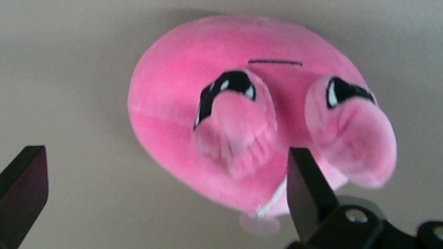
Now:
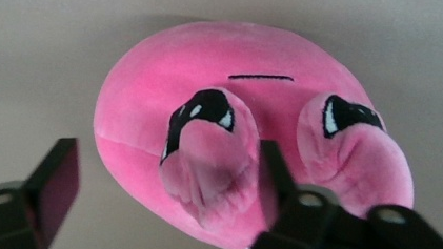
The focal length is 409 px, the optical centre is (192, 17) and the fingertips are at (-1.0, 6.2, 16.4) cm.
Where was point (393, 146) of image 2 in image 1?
[381, 115]
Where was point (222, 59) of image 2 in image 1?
[243, 46]
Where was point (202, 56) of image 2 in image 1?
[226, 43]
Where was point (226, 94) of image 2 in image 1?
[248, 74]
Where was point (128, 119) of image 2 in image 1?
[162, 95]
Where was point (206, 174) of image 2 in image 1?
[234, 132]
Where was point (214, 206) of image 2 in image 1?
[240, 157]
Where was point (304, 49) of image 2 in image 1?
[312, 41]
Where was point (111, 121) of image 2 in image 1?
[145, 97]
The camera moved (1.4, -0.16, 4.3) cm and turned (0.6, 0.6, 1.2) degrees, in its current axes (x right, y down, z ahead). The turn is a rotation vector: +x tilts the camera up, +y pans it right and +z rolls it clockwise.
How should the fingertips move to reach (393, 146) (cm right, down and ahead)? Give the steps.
Same point in image 1: (381, 115)
Lens distortion: small
With the camera's turn undone = (381, 115) rotated by (-0.6, -0.6, -1.2) degrees = (378, 115)
Disparity in y = 115 - 146 = -31 px
Pixels from centre = 115 - 17 = 98 px
Depth = (focal length × move down - pixels from centre × move ahead) / disparity = (409 × (-0.16) - 98 × 4.3) / (-31) = (-65.44 - 421.4) / (-31) = -486.84 / (-31) = 15.7 cm
Right of the camera = (x - centre x) × depth / focal length = (393 - 192) × 15.7 / 409 = 7.7 cm
Down from the camera = (y - centre y) × depth / focal length = (146 - 17) × 15.7 / 409 = 5.0 cm
From the fingertips = (right, down, depth) - fingertips = (7.7, 5.0, 15.7) - (-1.0, 6.2, 16.4) = (8.7, -1.2, -0.7) cm
Would the fingertips close on that exact spot? no
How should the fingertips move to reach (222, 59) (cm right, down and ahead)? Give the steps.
Same point in image 1: (243, 46)
Lens distortion: small
With the camera's turn undone = (243, 46) rotated by (-0.6, -0.6, -1.2) degrees = (239, 49)
Disparity in x = 239 - 222 = 17 px
Pixels from centre = 239 - 192 = 47 px
Depth = (focal length × move right - pixels from centre × move ahead) / disparity = (409 × 1.4 - 47 × 4.3) / 17 = (572.6 - 202.1) / 17 = 370.5 / 17 = 21.8 cm
Right of the camera = (x - centre x) × depth / focal length = (222 - 192) × 21.8 / 409 = 1.6 cm
Down from the camera = (y - centre y) × depth / focal length = (59 - 17) × 21.8 / 409 = 2.2 cm
From the fingertips = (right, down, depth) - fingertips = (1.6, 2.2, 21.8) - (-1.0, 6.2, 16.4) = (2.6, -4.0, 5.4) cm
Would the fingertips close on that exact spot? no
